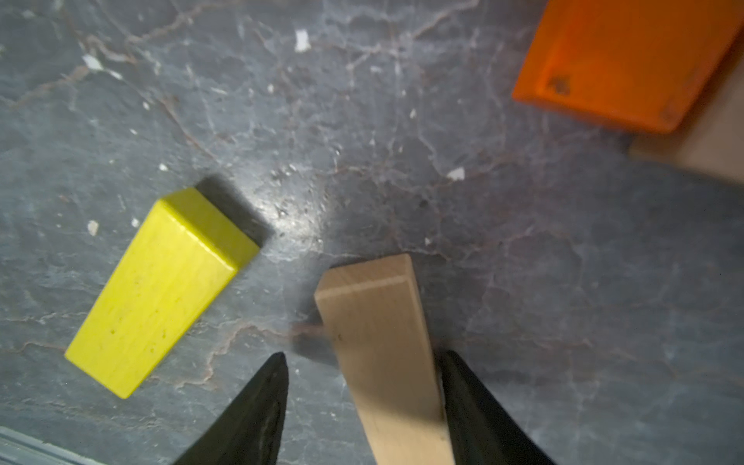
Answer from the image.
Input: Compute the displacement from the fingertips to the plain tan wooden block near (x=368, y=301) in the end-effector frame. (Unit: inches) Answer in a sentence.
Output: The fingertips need to go 0.0 in to the right, 1.4 in up and 0.2 in back.
